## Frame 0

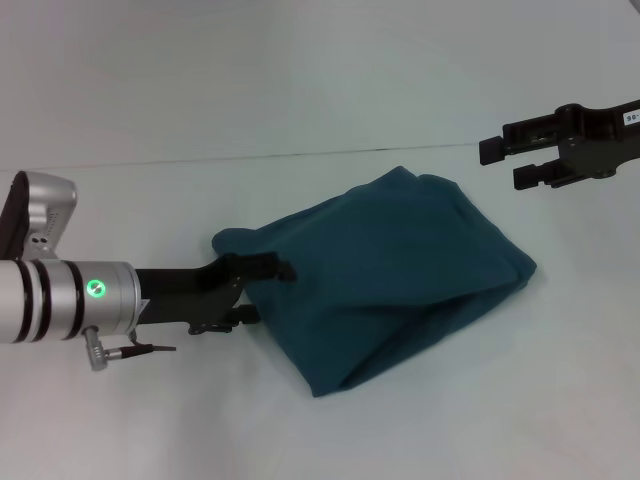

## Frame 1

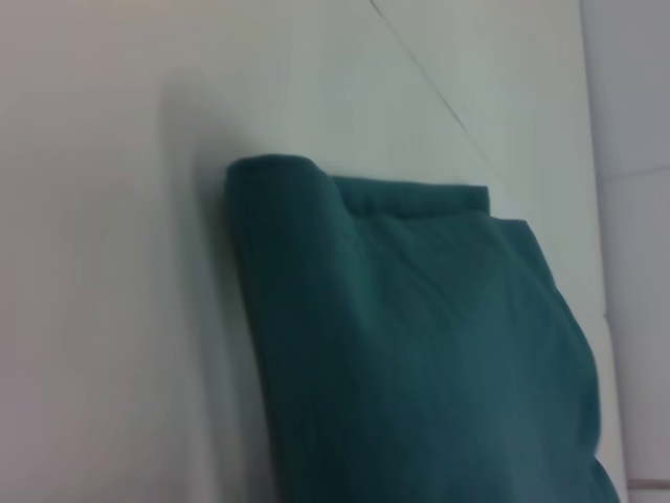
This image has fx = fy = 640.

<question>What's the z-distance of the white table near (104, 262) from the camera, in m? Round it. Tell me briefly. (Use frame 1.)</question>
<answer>The depth of the white table near (104, 262) is 0.17 metres.</answer>
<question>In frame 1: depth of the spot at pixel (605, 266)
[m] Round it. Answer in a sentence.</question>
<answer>The camera sees the spot at pixel (605, 266) at a depth of 0.81 metres.</answer>
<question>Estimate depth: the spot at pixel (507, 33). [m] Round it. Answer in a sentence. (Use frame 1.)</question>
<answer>The spot at pixel (507, 33) is at a depth of 0.58 metres.</answer>
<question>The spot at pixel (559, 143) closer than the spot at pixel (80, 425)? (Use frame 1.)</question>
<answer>No</answer>
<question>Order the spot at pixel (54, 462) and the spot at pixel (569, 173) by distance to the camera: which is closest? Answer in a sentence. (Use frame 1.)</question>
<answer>Of the spot at pixel (54, 462) and the spot at pixel (569, 173), the camera is closer to the spot at pixel (54, 462).</answer>
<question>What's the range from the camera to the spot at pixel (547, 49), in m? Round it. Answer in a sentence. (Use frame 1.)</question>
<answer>The spot at pixel (547, 49) lies at roughly 0.72 metres from the camera.</answer>
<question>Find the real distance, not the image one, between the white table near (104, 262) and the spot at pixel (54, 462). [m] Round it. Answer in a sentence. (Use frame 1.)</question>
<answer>The distance from the white table near (104, 262) to the spot at pixel (54, 462) is 0.05 metres.</answer>
